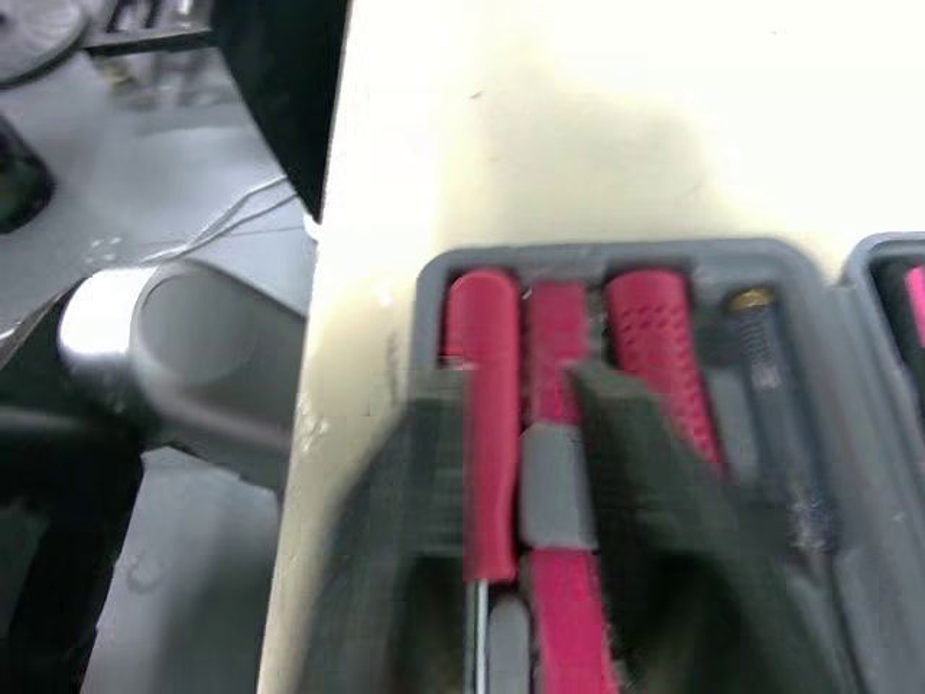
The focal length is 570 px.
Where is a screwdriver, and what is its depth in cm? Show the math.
Location: (483, 300)
Edge pixels: (479, 269), (487, 664)
Size in pixels = √((487 - 479)² + (664 - 269)²) = 395 px
Actual size ≈ 9.6 cm
Depth = focal length × actual size / size in pixels = 570 × 9.6 / 395 = 13.9 cm
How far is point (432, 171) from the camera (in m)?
0.22
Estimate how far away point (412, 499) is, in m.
0.06
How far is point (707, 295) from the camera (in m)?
0.16
